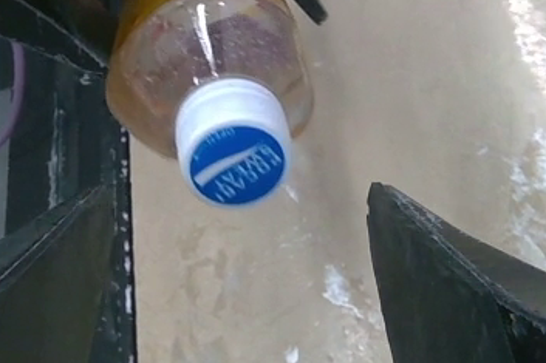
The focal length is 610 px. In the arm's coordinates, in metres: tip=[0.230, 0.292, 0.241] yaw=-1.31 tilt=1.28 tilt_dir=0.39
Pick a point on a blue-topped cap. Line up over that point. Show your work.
Blue-topped cap: pixel (231, 149)
Spot straight below the gripper: (246, 203)
Gap right in the picture ≈ 0.001 m
Gap up in the picture ≈ 0.011 m
Picture right, in the arm's axes = (cos(yaw), sin(yaw)) = (cos(-1.31), sin(-1.31)) = (0.258, -0.966)
Picture up, in the arm's axes = (-sin(yaw), cos(yaw)) = (0.966, 0.258)
Move = gap right × picture right + gap up × picture up = 0.001 × (0.258, -0.966) + 0.011 × (0.966, 0.258) = (0.011, 0.002) m
Target = tip + move = (0.230, 0.292) + (0.011, 0.002) = (0.241, 0.294) m
Length of the move = √(0.011² + 0.002²) = 0.011 m
Already lined up (within 0.02 m)? 0.011 < 0.02, so yes
